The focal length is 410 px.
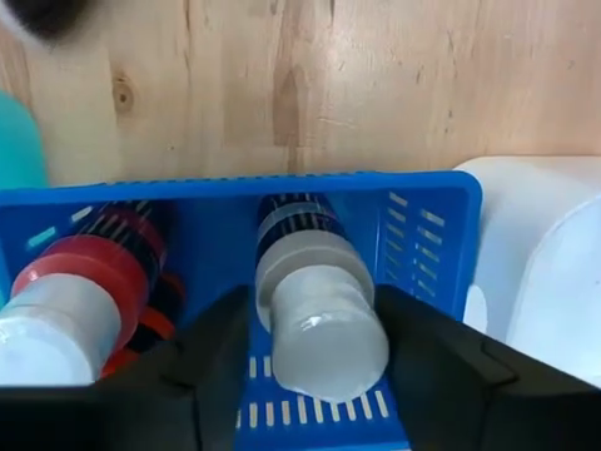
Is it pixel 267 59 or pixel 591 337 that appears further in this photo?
pixel 591 337

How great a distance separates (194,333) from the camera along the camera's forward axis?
2.93 inches

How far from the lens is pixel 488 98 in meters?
0.177

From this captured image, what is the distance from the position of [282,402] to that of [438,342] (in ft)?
0.411

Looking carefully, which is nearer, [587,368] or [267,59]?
[267,59]

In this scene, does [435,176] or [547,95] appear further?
[547,95]

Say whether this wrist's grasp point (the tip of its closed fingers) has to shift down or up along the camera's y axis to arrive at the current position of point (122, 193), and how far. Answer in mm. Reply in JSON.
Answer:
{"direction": "up", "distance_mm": 29}

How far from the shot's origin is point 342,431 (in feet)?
0.556

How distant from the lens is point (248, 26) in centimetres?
15.6

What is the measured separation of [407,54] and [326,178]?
0.079m

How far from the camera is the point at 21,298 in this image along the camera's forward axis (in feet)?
0.291

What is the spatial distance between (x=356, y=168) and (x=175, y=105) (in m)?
0.081

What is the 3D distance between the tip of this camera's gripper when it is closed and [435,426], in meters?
0.043

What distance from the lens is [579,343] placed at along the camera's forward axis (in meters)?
0.226

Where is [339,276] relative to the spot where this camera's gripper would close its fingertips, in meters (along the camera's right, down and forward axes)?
(0.006, -0.007, -0.008)

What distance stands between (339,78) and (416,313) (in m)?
0.113

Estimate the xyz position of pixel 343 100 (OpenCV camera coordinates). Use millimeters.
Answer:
(18, -52, 170)

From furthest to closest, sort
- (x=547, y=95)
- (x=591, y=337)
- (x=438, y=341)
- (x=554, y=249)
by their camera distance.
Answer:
(x=591, y=337), (x=554, y=249), (x=547, y=95), (x=438, y=341)

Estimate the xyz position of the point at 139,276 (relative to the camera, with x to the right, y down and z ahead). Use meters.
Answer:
(-0.047, 0.015, 0.116)

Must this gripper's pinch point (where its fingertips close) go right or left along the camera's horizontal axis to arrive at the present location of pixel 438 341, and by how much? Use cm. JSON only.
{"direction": "right", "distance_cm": 2.1}

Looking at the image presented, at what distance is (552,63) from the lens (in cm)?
17.5

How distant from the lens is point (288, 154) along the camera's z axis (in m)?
0.175

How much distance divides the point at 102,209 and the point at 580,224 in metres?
0.213

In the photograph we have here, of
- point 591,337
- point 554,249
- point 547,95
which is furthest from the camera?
point 591,337

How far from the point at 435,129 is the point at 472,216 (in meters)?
0.062

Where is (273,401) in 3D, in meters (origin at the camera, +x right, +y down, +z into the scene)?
(-0.012, 0.079, 0.180)

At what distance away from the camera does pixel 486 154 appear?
0.187m
